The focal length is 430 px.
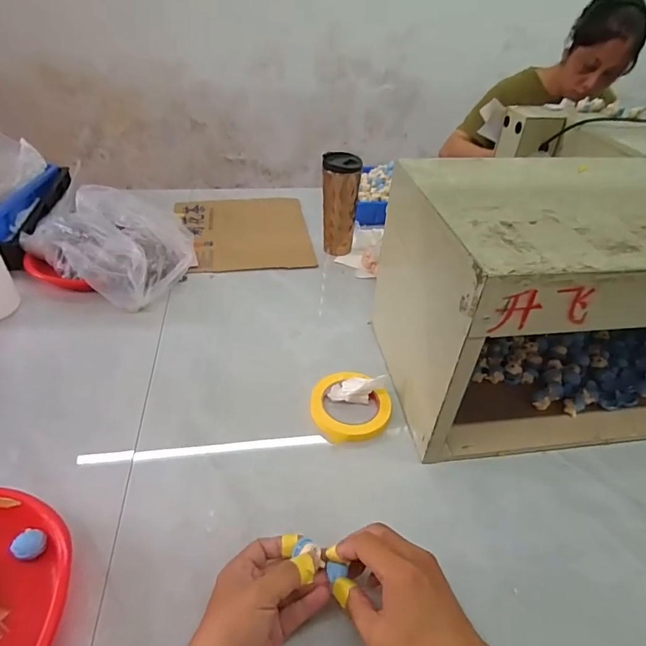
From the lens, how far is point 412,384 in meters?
0.56

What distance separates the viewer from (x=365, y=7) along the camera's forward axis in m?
1.78

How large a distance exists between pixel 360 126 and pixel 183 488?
1.98 metres

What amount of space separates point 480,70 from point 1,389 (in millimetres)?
2243

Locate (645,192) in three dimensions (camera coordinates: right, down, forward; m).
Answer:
(0.385, -0.156, 0.513)

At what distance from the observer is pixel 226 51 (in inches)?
72.27

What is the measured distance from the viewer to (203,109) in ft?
6.52

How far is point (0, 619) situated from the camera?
387 mm

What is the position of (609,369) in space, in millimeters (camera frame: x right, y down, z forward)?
(426, 68, 639)

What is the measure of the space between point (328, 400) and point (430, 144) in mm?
1848

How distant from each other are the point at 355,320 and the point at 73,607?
20.62 inches

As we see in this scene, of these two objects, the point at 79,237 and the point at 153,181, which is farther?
the point at 153,181

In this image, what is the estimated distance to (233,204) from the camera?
1.05 meters

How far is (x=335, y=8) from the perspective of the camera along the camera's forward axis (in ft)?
5.81

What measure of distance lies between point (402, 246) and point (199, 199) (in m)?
0.69

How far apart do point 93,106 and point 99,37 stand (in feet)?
0.86

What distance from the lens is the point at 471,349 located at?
0.42 meters

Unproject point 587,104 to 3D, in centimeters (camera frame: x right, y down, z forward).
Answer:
(50.3, -41.6, 81.9)

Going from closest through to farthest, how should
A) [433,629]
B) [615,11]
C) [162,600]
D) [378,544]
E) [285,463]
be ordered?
[433,629]
[378,544]
[162,600]
[285,463]
[615,11]

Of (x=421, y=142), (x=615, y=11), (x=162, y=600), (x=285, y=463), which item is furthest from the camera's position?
(x=421, y=142)

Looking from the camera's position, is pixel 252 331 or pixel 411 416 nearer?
pixel 411 416

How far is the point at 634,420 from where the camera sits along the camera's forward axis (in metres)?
0.58

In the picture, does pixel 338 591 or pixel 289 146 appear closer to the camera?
pixel 338 591
